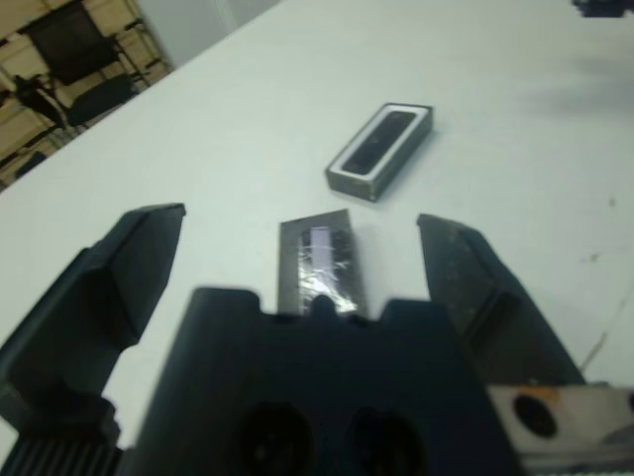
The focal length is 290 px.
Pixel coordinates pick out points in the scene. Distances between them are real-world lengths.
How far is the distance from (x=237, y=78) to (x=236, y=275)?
1.314ft

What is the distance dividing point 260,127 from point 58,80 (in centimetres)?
226.2

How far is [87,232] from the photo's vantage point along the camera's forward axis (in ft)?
1.09

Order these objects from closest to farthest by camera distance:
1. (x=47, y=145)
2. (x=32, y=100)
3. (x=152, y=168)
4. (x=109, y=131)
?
(x=152, y=168)
(x=109, y=131)
(x=32, y=100)
(x=47, y=145)

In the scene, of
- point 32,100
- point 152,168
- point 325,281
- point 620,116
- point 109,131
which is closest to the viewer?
point 325,281

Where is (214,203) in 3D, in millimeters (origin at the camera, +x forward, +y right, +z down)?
(296, -86, -36)

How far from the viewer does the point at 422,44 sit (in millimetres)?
380

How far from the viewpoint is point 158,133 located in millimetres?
446

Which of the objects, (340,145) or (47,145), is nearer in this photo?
(340,145)

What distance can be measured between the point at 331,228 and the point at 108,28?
2.71 meters

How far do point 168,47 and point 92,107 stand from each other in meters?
0.85

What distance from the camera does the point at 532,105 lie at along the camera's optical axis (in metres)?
0.25

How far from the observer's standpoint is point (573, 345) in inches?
5.59

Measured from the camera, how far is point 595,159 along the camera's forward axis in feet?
0.66

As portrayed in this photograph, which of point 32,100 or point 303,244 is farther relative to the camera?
point 32,100

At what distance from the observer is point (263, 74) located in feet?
1.54

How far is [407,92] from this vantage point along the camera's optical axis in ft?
1.05

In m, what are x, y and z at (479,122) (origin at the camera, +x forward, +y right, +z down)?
(0.259, 0.160, -0.104)

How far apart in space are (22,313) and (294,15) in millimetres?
690

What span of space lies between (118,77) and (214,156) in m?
2.16

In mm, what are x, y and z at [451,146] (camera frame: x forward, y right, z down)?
(251, 130, -80)

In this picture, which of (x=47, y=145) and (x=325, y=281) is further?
(x=47, y=145)

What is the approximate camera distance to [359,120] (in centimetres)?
31.5
